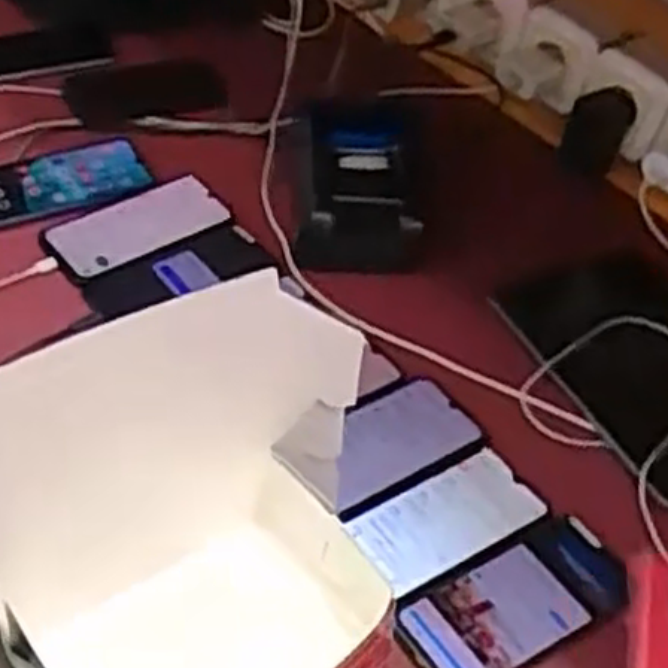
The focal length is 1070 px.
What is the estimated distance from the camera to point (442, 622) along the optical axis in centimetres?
72.9

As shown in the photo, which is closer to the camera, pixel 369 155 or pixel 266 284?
pixel 266 284

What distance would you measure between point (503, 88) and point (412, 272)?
19.5cm

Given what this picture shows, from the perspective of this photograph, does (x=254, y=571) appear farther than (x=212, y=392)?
Yes

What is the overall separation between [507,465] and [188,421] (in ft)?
1.140

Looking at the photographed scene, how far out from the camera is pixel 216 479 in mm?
585

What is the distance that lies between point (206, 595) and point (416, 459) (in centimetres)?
20.3

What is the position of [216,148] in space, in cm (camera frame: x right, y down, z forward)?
(-11.7, -18.1, 107.4)

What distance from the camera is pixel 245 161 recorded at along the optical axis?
1048 mm

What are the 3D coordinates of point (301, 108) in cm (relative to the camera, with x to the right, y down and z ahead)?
(-3.4, -21.8, 107.9)

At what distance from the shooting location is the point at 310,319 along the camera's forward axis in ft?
1.826

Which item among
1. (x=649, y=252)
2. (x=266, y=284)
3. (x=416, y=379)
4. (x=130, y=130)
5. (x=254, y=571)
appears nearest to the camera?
(x=266, y=284)

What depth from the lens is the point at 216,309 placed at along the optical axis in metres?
0.518

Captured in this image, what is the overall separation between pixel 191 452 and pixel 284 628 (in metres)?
0.213

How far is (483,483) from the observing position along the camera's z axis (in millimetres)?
819

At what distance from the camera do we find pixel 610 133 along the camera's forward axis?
102.7cm

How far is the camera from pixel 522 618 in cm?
73.8

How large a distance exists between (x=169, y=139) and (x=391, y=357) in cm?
35.5

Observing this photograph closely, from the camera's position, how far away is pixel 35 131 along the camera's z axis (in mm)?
1053

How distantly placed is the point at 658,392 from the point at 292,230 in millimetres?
368

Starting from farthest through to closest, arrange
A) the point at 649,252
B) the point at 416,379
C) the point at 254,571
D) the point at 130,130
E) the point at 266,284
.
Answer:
the point at 130,130 → the point at 649,252 → the point at 416,379 → the point at 254,571 → the point at 266,284

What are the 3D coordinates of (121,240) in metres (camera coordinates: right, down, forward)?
(-0.192, -0.084, 0.963)

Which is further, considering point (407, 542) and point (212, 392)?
point (407, 542)
